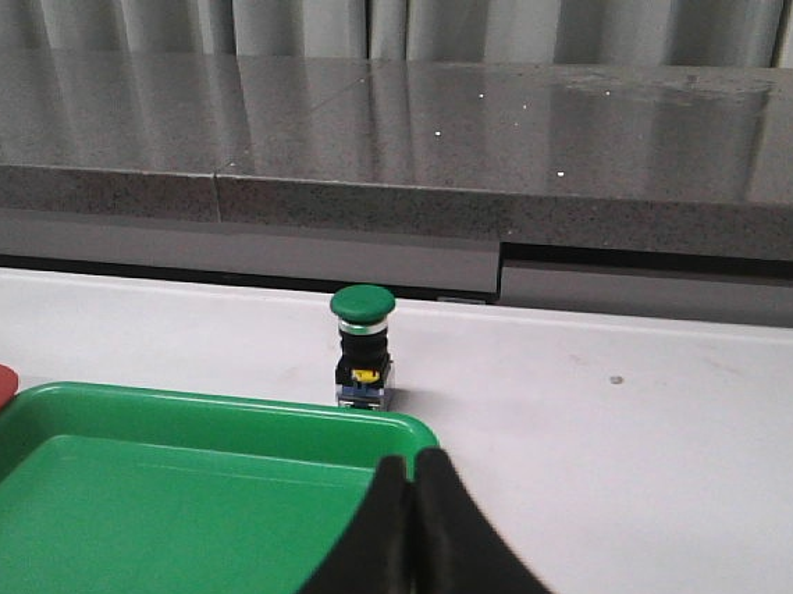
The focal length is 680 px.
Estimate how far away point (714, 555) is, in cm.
32.9
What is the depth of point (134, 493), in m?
0.366
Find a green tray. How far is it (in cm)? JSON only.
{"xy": [146, 525], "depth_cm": 34.6}
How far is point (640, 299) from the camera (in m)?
0.534
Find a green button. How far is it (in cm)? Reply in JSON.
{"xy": [362, 305], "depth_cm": 39.2}
